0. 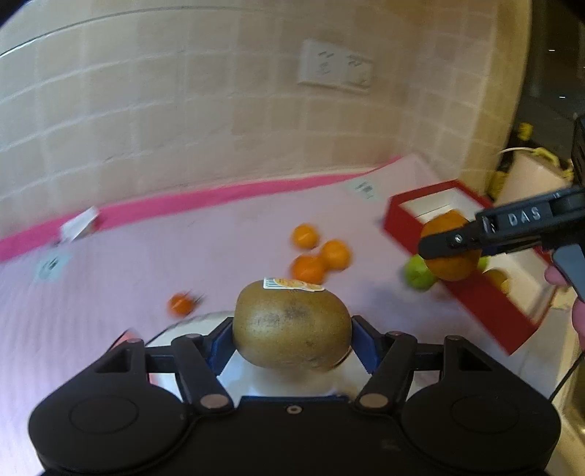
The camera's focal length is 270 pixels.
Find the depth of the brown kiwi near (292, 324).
113 mm
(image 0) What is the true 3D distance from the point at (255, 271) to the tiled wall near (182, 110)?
262 mm
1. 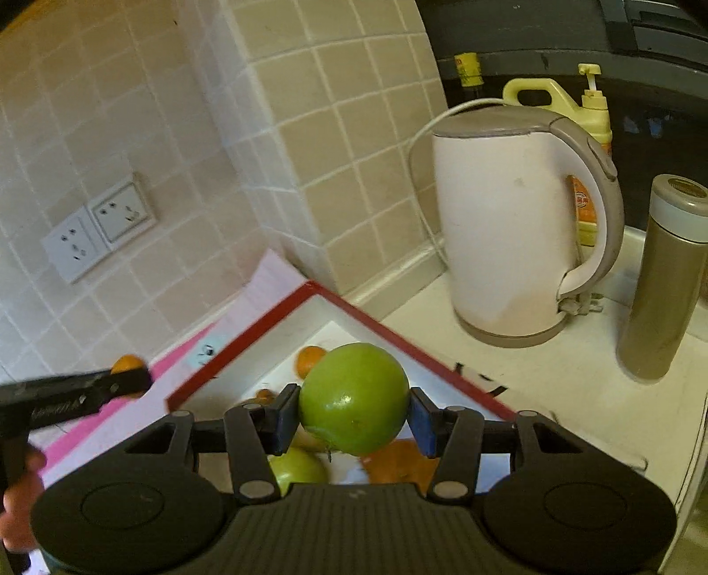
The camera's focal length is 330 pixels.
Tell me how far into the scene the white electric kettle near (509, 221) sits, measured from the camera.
252 mm
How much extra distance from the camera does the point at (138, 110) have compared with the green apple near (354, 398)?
206 mm
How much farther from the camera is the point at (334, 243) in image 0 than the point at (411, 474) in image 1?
144 mm
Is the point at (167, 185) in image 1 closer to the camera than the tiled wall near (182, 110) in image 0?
no
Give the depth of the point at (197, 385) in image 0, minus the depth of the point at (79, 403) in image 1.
-73 mm
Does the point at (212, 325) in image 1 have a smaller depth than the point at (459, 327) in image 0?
no
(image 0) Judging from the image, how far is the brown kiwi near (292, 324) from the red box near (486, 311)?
314 mm
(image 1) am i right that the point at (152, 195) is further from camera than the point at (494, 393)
yes
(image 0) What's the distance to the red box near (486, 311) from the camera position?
294 mm
